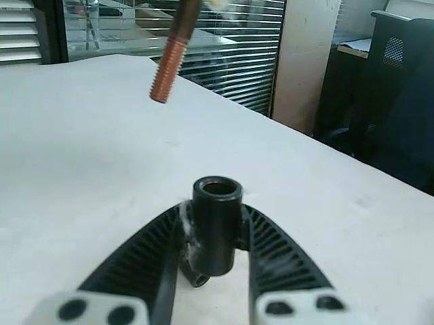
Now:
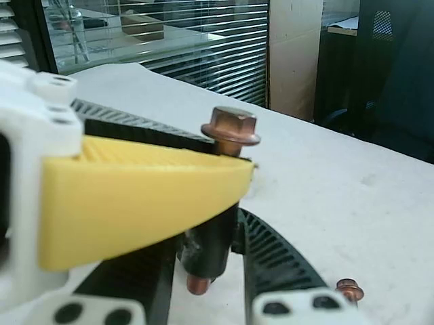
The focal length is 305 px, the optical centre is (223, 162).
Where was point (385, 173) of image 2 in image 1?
[381, 197]
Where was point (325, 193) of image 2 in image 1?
[320, 209]
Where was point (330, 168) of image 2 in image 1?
[328, 185]
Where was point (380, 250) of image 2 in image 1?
[369, 272]
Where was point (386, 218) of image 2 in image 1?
[378, 241]
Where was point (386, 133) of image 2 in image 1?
[385, 157]
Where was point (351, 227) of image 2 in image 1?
[343, 246]
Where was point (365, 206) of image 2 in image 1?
[358, 227]
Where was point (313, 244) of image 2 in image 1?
hidden
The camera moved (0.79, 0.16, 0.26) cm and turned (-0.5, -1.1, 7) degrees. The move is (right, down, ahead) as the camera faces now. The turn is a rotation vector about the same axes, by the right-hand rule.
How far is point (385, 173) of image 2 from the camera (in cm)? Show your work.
Same point in image 1: (381, 197)
Lens distortion: small
Without the rotation = (381, 197) rotated by (0.5, 1.1, -7) degrees = (391, 175)
Shift in x = 391 - 385 = 6 px, too small to triangulate
Depth ≈ 35.9 cm
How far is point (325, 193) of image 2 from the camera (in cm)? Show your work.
Same point in image 1: (320, 209)
Lens distortion: small
Without the rotation = (320, 209) rotated by (0.5, 1.1, -7) degrees = (331, 194)
Shift in x = 331 - 325 = 6 px, too small to triangulate
Depth ≈ 32.1 cm
